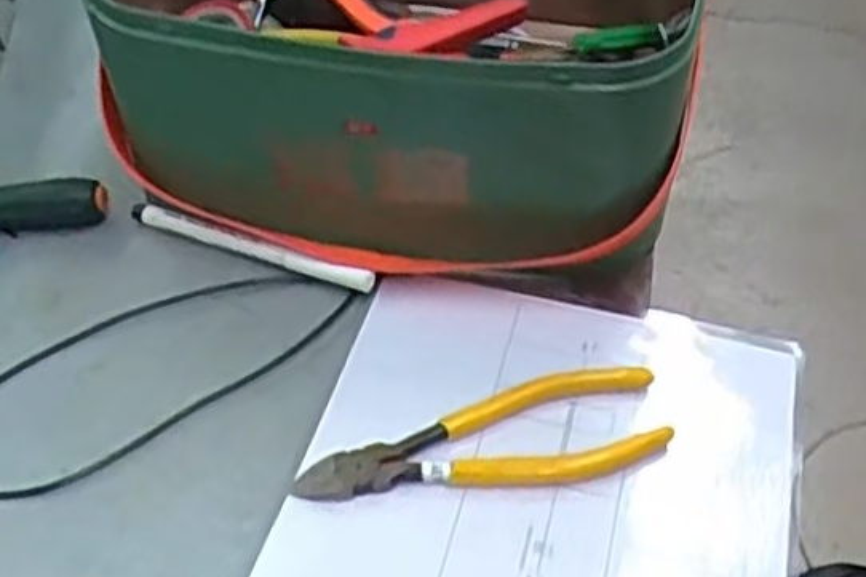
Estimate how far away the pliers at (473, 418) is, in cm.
45.4
